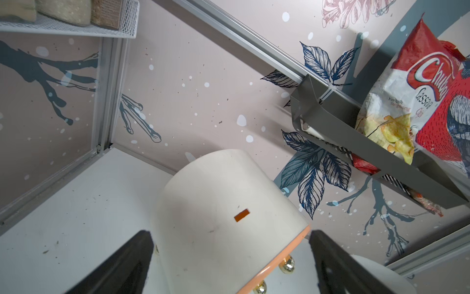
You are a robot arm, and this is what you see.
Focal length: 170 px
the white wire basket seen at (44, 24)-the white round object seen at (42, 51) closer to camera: the white wire basket
